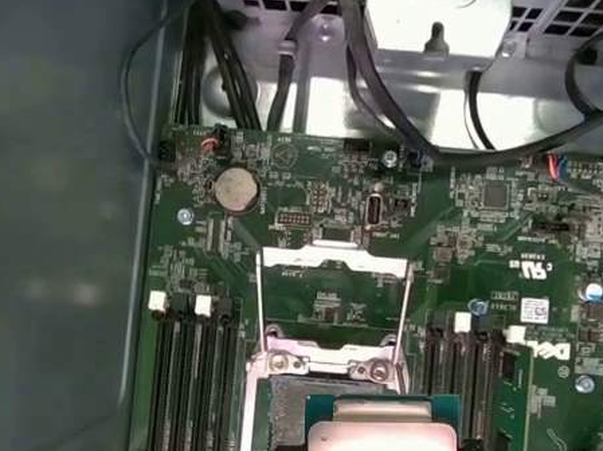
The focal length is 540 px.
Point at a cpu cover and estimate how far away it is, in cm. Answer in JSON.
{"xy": [332, 251], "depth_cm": 25.3}
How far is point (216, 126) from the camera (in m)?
0.24
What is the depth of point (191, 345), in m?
0.25
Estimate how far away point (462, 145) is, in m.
0.27
